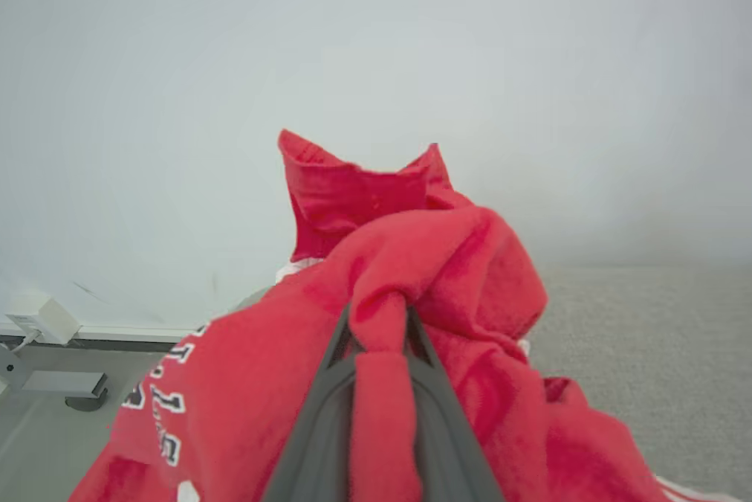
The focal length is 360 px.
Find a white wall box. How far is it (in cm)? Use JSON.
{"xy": [43, 316], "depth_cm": 69.9}
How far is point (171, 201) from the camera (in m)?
0.494
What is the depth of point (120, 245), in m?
0.570
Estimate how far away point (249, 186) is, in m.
0.457
